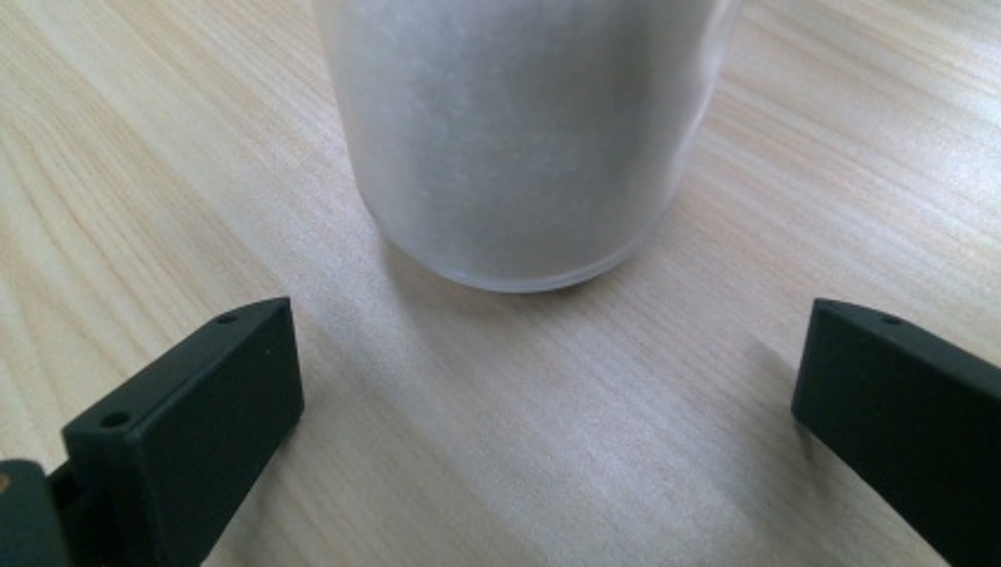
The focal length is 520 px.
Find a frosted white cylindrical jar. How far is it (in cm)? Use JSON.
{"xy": [522, 102], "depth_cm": 8.8}
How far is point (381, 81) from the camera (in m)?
0.09
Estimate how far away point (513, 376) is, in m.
0.13
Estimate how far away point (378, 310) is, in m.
0.14
